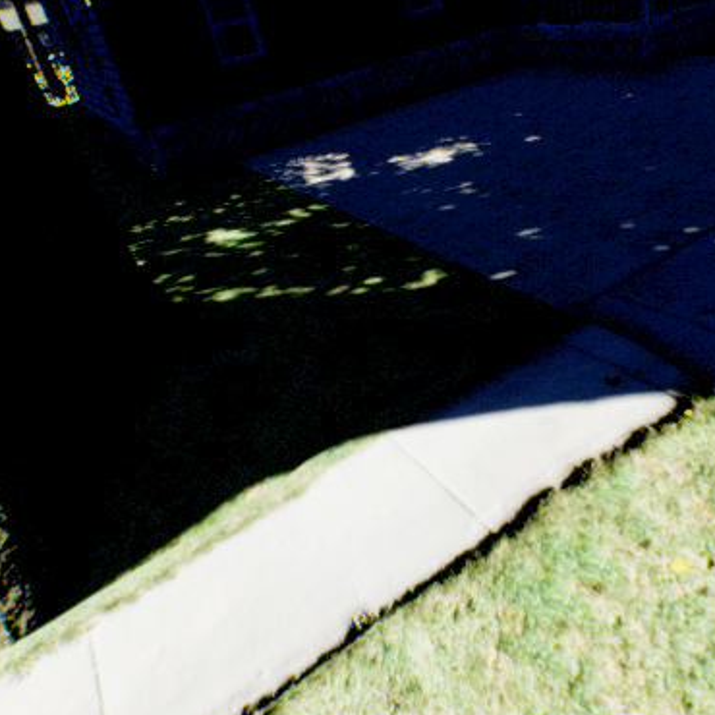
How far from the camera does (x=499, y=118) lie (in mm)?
12022

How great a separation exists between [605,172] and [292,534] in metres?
6.83

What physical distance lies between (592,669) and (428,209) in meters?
6.74

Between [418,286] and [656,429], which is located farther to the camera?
[418,286]

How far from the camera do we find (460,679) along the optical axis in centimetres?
326

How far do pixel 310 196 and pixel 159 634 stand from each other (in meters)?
7.87

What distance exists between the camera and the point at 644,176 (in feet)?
26.0

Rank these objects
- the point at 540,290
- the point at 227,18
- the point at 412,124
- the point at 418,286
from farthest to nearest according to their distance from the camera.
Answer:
1. the point at 227,18
2. the point at 412,124
3. the point at 418,286
4. the point at 540,290

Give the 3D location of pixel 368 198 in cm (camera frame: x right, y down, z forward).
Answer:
(21, -262, 977)

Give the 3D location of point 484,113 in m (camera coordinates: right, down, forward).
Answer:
(2.79, -5.38, 12.69)

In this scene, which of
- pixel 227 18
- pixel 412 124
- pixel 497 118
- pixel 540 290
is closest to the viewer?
pixel 540 290

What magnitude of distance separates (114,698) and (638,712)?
2.69 meters

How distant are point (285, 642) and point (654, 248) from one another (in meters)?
5.21

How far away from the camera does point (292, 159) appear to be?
1288 cm

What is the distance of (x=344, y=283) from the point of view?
293 inches

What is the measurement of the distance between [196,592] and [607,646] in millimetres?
2434

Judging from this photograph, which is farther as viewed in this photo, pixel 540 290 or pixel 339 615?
pixel 540 290

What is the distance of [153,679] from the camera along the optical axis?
379 centimetres

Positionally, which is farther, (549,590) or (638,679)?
(549,590)

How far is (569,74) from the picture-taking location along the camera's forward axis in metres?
14.1

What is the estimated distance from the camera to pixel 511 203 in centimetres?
822

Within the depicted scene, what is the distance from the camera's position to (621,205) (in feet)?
24.1

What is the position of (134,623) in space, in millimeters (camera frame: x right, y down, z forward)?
(-1286, 1532, 4130)
